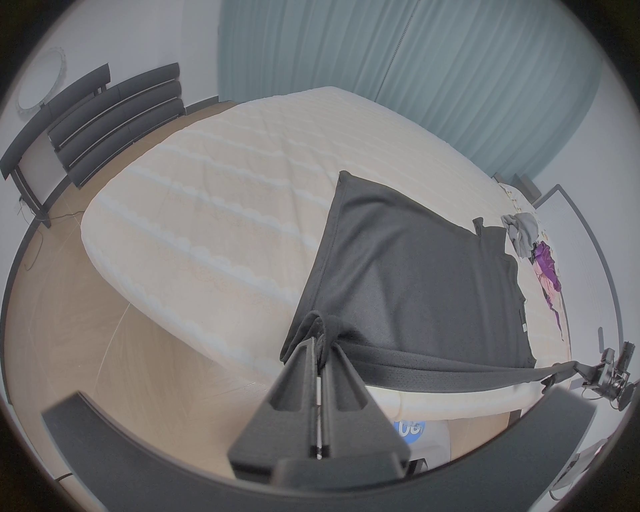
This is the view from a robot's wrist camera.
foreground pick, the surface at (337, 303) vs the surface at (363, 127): the surface at (337, 303)
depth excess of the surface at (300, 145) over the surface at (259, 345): 0.178 m
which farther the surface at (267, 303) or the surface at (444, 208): the surface at (444, 208)
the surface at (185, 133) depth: 0.275 m
